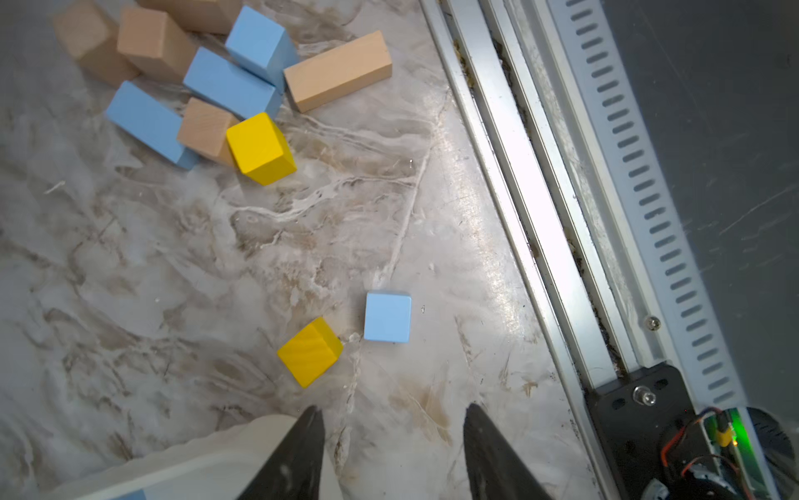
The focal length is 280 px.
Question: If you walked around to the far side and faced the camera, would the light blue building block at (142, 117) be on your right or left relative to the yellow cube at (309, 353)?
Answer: Right

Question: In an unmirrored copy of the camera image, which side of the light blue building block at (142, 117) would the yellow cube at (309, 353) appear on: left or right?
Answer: Right

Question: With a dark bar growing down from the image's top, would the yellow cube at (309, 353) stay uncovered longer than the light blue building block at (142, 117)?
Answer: Yes

